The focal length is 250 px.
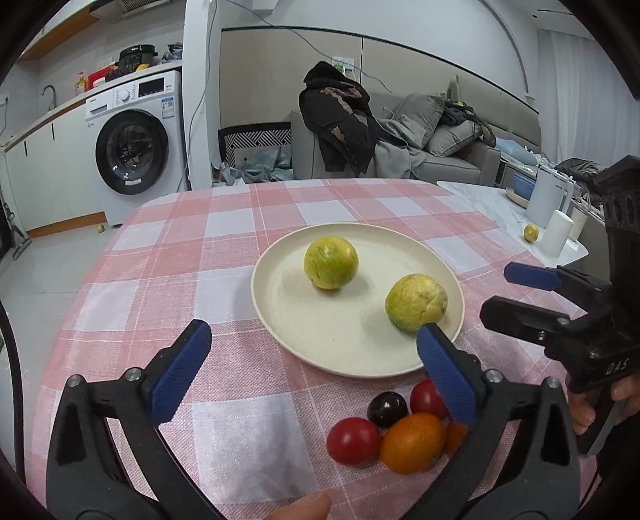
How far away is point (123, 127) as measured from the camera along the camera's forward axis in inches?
35.19

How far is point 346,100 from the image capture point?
1024 millimetres

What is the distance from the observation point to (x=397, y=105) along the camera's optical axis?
5.266ft

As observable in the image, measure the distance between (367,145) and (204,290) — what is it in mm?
1011

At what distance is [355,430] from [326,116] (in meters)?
1.09

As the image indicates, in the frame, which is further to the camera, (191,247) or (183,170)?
(183,170)

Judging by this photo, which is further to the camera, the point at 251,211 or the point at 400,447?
the point at 251,211

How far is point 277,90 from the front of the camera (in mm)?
1487

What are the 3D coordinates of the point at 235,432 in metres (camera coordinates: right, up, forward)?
(-0.050, -0.118, 0.121)

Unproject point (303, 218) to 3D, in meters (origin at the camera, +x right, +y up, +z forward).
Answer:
(-0.014, 0.047, 0.361)

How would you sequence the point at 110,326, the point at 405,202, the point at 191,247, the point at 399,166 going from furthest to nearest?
the point at 399,166
the point at 405,202
the point at 191,247
the point at 110,326

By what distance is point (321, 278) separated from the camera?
0.700 ft

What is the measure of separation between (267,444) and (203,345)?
0.08 m

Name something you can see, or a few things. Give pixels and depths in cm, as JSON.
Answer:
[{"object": "smooth yellow-green ball", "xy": [331, 262], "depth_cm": 20.8}, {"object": "pale yellow wrinkled fruit", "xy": [416, 302], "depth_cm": 17.6}, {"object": "smooth red tomato", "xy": [354, 440], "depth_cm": 10.1}, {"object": "oval orange fruit", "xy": [412, 441], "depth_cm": 9.1}, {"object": "woven tablecloth", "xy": [223, 256], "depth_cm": 27.8}, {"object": "white washing machine", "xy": [135, 143], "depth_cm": 109.5}]

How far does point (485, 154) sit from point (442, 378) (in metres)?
1.77

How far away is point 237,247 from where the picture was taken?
0.29 metres

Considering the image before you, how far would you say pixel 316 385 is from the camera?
0.514 feet

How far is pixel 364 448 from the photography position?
3.85 inches
